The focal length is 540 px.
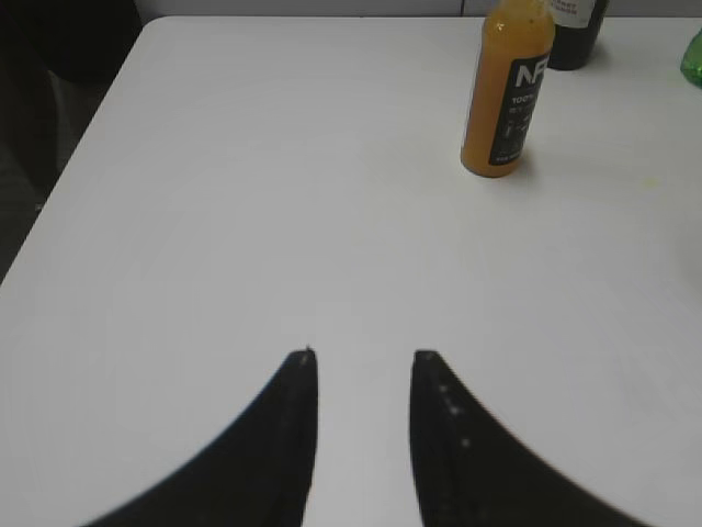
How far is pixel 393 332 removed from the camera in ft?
1.136

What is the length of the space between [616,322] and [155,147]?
0.392m

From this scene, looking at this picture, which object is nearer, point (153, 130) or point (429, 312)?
point (429, 312)

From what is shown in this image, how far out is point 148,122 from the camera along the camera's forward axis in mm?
503

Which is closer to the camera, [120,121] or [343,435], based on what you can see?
[343,435]

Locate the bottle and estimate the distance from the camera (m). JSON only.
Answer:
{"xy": [507, 92], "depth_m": 0.365}

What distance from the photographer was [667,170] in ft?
1.398

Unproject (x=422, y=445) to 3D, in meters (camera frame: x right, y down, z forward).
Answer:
(0.013, 0.037, 0.102)

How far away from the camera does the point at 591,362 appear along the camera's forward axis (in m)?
0.326

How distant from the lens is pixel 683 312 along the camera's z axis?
1.129 feet

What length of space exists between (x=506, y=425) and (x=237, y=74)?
42.1 centimetres

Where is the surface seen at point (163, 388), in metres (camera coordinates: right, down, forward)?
(-0.115, 0.085, 0.329)

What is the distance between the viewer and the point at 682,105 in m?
0.475

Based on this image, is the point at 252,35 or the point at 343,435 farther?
the point at 252,35

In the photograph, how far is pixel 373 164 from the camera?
0.450 meters

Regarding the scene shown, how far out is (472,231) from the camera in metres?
0.397

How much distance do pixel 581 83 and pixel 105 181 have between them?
433 millimetres

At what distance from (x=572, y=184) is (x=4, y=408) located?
0.417 meters
